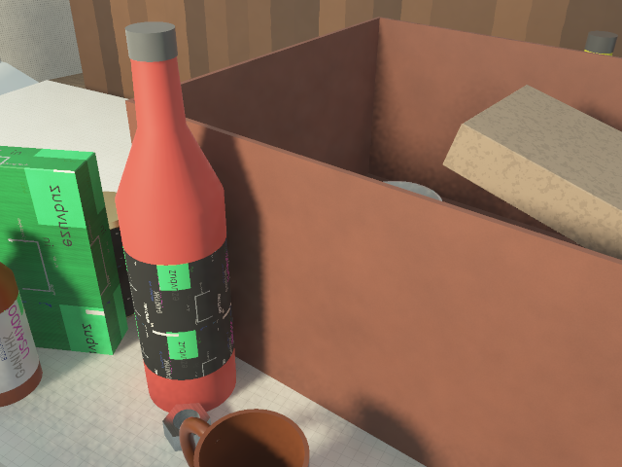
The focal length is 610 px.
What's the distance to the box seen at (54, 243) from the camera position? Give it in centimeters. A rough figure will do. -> 49 centimeters
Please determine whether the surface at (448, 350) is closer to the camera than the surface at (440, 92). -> Yep
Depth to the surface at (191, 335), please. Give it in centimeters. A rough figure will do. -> 45 centimeters
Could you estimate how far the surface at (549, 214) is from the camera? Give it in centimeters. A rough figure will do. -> 44 centimeters
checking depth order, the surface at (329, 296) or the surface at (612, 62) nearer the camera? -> The surface at (329, 296)
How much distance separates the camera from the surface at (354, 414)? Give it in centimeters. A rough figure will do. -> 49 centimeters
